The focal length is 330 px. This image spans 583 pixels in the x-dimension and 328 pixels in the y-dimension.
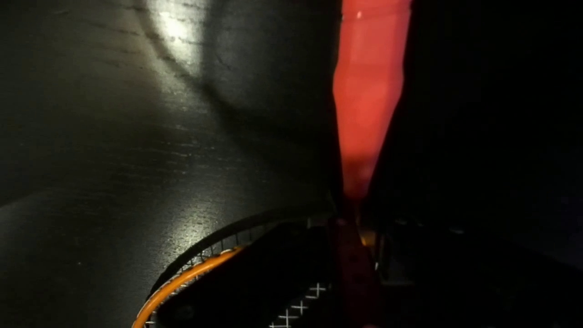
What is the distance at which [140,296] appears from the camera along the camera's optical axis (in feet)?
0.726

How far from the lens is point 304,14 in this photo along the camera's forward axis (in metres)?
0.137

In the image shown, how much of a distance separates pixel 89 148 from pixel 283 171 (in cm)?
10.3

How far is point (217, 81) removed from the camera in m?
0.153

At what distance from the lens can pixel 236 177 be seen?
17.6 cm

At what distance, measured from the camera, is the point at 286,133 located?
0.532 ft

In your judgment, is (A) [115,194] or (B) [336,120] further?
(A) [115,194]

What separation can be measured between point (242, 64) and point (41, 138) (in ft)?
0.377

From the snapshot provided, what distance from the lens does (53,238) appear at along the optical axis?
0.204 metres

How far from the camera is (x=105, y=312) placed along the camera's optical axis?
231 mm

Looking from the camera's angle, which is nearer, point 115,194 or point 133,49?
point 133,49

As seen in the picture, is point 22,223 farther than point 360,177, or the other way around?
point 22,223

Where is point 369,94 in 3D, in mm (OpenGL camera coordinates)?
(31, 29, -137)

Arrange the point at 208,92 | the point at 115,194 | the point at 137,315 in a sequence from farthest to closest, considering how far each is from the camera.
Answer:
the point at 137,315
the point at 115,194
the point at 208,92

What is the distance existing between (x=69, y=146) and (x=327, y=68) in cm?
13.9

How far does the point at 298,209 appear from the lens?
0.182 meters

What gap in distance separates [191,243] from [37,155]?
0.310ft

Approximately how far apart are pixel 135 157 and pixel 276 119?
78 mm

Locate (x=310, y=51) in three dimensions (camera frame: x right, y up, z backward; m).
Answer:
(0.007, 0.049, -0.144)

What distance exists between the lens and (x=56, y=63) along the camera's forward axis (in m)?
0.155

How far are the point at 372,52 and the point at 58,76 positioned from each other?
14.4cm

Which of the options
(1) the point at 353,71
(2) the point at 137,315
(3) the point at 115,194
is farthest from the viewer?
(2) the point at 137,315

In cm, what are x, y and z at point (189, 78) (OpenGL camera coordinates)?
(-4.8, 4.0, -15.4)
